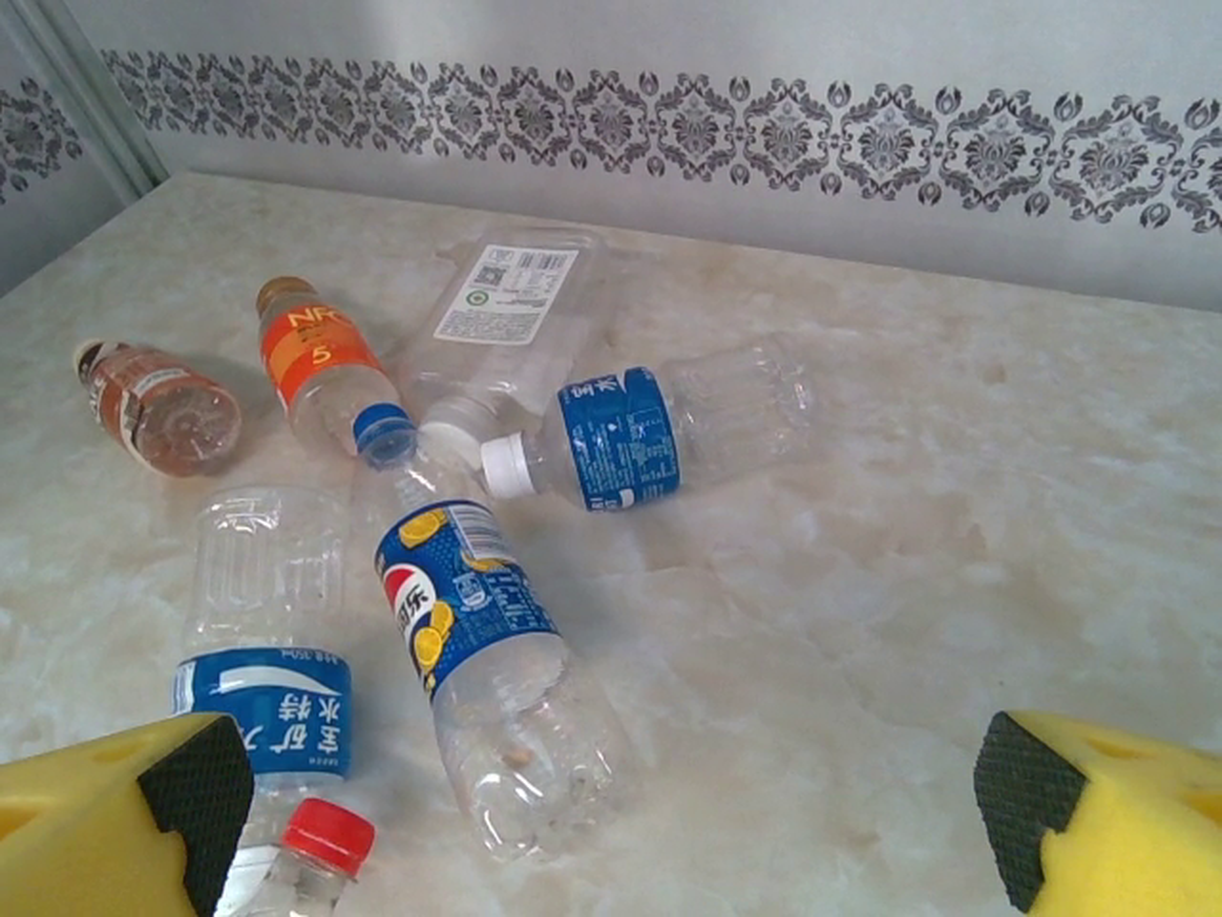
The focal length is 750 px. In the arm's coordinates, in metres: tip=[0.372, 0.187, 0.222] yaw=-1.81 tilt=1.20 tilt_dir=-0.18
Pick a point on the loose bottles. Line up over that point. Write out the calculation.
Loose bottles: at (480, 669)
Going straight down, the gripper lands: below the picture
Error right in the picture ≈ -0.069 m
Error up in the picture ≈ 0.092 m
Picture right, in the arm's axes = (cos(yaw), sin(yaw)) = (cos(-1.81), sin(-1.81)) = (-0.237, -0.972)
Picture up, in the arm's axes = (-sin(yaw), cos(yaw)) = (0.972, -0.237)
Move = error right × picture right + error up × picture up = -0.069 × (-0.237, -0.972) + 0.092 × (0.972, -0.237) = (0.106, 0.045) m
New position = tip + move = (0.372, 0.187) + (0.106, 0.045) = (0.478, 0.232) m
Distance to move = √(0.106² + 0.045²) = 0.115 m
Already lined up (within 0.02 m)? 0.115 ≥ 0.02, so no
